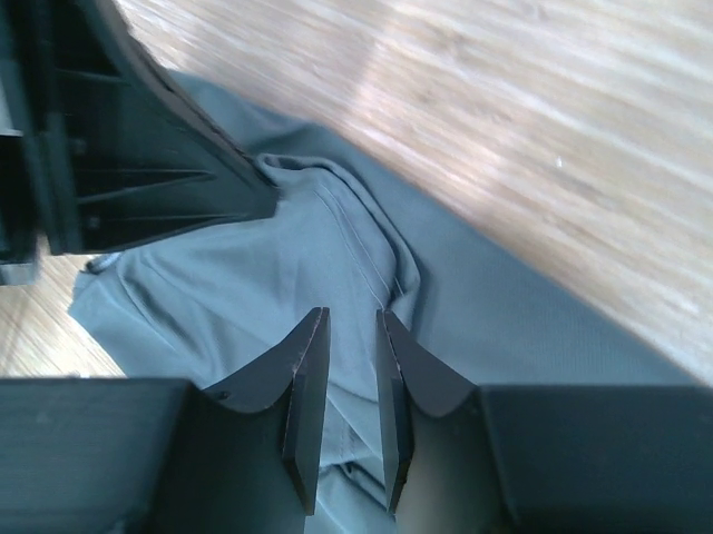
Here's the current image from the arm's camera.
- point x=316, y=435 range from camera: 113 millimetres
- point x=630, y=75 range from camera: 172 millimetres
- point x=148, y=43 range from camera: 280 millimetres
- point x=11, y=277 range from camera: 125 millimetres
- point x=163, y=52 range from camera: 275 millimetres
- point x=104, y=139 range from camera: 138 millimetres
